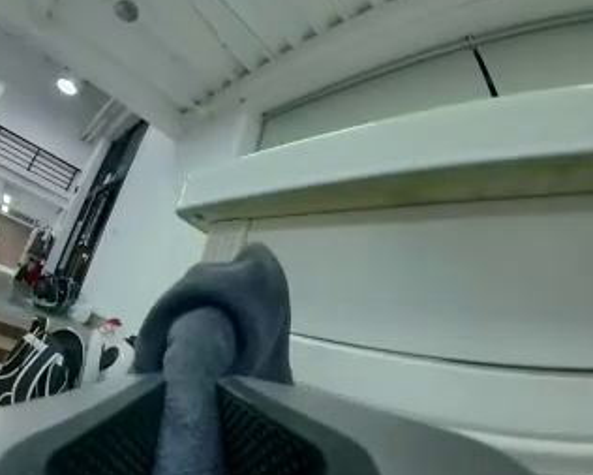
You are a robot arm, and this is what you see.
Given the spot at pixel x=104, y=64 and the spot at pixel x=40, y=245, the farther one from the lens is the spot at pixel x=40, y=245.
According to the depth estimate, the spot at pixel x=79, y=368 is 0.93 m from the camera.
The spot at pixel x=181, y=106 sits 2.71 m from the camera.
